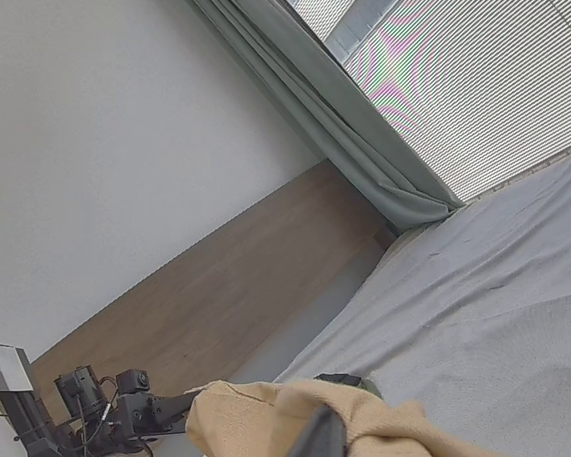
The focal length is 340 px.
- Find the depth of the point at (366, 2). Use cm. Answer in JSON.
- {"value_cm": 114.1}
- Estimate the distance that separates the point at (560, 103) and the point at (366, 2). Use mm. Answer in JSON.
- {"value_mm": 797}
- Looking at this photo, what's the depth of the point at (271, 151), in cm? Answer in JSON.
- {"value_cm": 145.4}
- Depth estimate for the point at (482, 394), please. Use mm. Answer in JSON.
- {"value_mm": 382}
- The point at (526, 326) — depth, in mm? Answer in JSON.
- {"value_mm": 419}
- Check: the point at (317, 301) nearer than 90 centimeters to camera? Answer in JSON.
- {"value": false}
